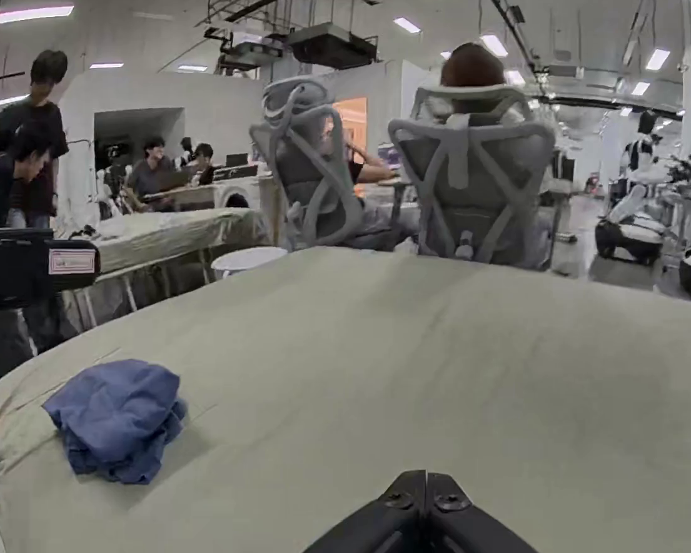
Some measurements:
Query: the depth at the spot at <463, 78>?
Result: 88.4 cm
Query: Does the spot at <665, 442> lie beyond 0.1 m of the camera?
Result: yes
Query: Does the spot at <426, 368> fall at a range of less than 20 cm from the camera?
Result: no
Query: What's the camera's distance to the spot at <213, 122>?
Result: 655.8 cm
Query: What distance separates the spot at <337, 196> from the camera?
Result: 148.3 cm
